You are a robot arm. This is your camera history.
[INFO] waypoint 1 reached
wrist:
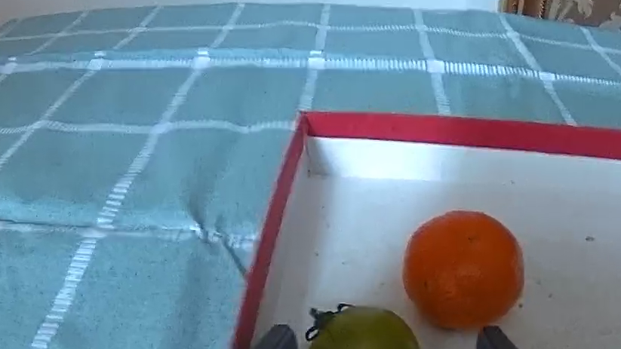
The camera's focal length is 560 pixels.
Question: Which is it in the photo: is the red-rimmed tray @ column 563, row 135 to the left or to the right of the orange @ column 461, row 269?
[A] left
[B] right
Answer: B

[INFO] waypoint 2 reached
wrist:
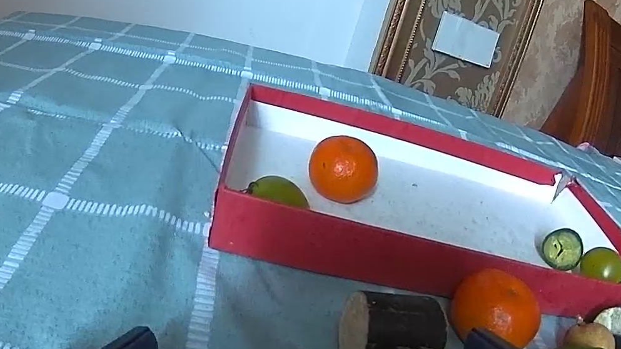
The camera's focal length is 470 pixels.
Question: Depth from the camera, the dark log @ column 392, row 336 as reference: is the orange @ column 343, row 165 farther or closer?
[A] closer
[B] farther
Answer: B

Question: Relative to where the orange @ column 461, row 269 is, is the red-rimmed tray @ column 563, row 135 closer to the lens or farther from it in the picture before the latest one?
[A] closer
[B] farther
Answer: B

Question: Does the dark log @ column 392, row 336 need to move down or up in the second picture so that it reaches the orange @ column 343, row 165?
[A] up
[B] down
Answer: A

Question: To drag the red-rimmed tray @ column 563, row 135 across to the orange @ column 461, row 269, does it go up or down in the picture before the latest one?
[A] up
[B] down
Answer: B

